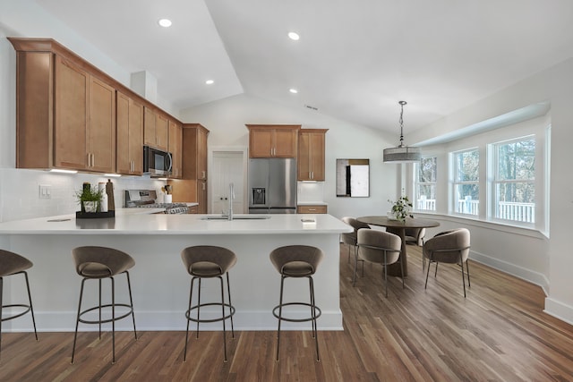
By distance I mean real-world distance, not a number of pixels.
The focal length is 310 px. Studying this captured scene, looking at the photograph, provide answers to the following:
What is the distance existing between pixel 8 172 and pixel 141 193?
2.30 m

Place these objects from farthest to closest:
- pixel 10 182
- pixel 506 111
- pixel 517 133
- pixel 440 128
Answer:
pixel 440 128
pixel 517 133
pixel 506 111
pixel 10 182

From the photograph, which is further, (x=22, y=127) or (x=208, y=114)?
(x=208, y=114)

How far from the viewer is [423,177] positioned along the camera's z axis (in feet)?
21.6

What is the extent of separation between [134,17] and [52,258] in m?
2.64

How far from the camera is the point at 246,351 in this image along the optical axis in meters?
2.36

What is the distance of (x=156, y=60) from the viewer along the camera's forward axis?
14.5ft

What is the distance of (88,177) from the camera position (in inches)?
148

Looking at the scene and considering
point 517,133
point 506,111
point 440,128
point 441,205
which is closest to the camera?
point 506,111

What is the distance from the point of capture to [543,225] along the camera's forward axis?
395cm

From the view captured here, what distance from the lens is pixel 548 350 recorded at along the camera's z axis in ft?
7.75

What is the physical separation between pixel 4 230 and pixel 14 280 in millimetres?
653

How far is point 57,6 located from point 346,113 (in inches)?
185

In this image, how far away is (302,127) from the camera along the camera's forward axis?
22.0 feet

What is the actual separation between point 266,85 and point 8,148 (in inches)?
160

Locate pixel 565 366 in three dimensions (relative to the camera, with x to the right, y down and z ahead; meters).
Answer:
(1.94, 1.22, 2.16)

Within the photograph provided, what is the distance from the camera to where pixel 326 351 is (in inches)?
93.0

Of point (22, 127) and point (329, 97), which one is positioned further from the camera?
point (329, 97)

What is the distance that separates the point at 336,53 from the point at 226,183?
376cm

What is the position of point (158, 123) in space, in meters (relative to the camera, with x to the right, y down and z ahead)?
(-2.01, -1.07, 4.89)

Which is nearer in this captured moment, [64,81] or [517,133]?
[64,81]

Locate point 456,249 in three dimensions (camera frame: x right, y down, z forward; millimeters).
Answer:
(1953, 670, 3584)

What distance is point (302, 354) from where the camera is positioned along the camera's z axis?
7.59 ft
